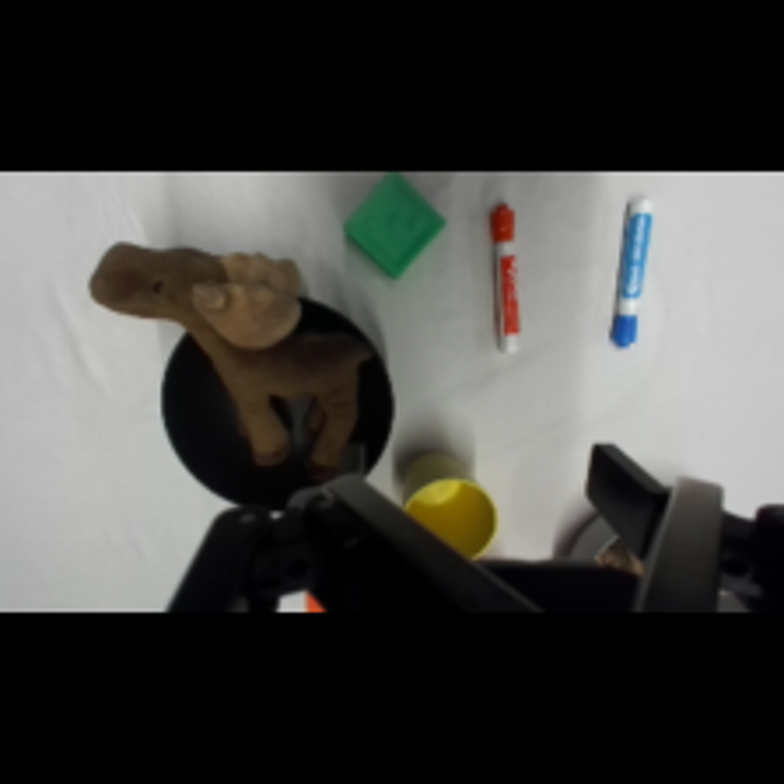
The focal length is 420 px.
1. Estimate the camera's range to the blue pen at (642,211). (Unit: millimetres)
371 millimetres
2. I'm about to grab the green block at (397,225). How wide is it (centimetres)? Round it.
5 centimetres
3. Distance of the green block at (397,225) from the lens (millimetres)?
317 millimetres
